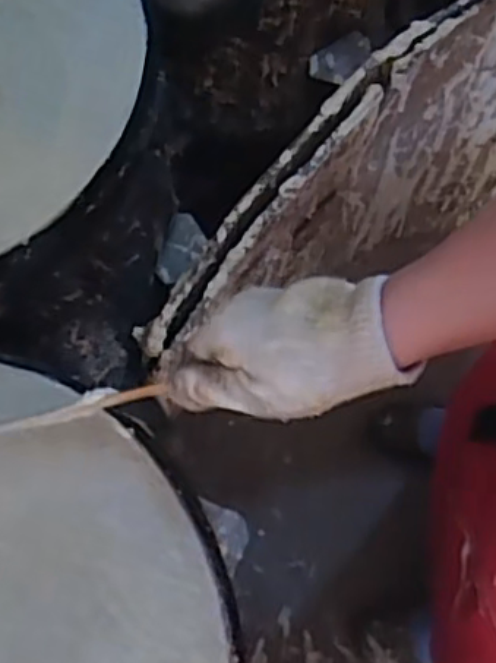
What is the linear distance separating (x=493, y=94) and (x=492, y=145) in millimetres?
158

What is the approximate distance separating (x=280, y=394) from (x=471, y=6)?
1.544ft

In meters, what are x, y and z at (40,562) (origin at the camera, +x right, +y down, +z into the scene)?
(-0.124, 0.133, 0.519)

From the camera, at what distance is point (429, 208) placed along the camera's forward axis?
135.2 centimetres

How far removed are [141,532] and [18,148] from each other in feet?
0.935

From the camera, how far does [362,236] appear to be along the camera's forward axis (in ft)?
4.359

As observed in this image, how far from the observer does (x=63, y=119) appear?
24.07 inches

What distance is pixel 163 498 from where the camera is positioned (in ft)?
1.783

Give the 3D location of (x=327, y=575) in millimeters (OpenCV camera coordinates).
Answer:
(121, 371, 1400)

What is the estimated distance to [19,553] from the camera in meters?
0.519

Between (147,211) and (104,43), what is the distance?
0.199 meters

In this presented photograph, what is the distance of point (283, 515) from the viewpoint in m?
1.400

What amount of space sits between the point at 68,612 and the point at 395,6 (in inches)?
36.86

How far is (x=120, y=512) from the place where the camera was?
1.758ft

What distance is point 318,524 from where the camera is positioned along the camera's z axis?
140.5 cm

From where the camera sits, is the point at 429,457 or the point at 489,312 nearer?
the point at 489,312

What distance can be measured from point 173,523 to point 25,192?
0.254 meters

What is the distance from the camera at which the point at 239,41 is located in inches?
35.22

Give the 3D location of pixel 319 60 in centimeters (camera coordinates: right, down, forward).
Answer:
(8.6, -32.3, 95.3)
